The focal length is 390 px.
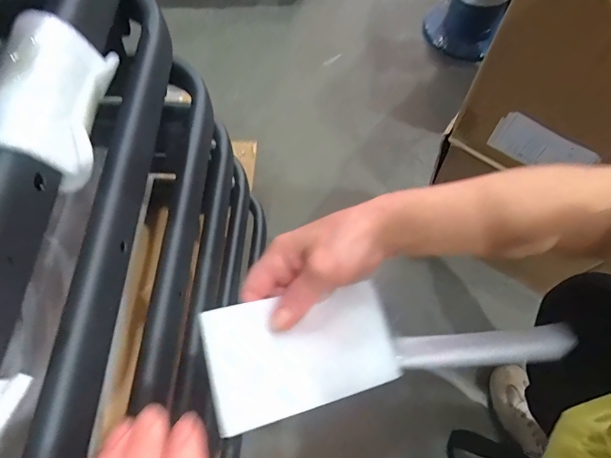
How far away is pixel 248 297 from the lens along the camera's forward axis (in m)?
0.28

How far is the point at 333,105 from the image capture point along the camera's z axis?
0.92 metres

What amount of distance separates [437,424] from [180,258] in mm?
567

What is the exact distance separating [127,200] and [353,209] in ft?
0.52

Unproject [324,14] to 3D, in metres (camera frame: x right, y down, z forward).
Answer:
(0.066, -0.729, 1.330)

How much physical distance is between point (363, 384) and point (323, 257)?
0.332ft

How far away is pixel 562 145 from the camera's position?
1.418 ft

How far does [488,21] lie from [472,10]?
0.161 ft

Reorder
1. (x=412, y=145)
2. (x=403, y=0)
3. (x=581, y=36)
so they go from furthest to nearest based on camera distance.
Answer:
(x=403, y=0) > (x=412, y=145) > (x=581, y=36)

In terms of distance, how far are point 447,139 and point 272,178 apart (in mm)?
388

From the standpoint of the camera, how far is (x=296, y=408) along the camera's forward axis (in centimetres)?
25.8

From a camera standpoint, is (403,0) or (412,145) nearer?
(412,145)

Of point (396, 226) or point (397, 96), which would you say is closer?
point (396, 226)

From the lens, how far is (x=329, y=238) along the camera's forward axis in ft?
0.89

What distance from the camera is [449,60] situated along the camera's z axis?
967 millimetres

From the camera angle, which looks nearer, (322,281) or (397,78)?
(322,281)

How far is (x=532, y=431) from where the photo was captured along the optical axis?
1.825ft

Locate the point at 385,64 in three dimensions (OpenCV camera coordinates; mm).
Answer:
(210, -434, 1029)

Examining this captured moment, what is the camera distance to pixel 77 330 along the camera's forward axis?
0.715ft

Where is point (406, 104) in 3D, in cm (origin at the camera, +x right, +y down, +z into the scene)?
(25.4, -31.3, 98.1)

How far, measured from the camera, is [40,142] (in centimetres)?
17.8

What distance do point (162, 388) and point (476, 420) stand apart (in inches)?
22.00

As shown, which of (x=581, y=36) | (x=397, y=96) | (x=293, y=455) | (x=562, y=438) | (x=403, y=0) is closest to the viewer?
(x=562, y=438)
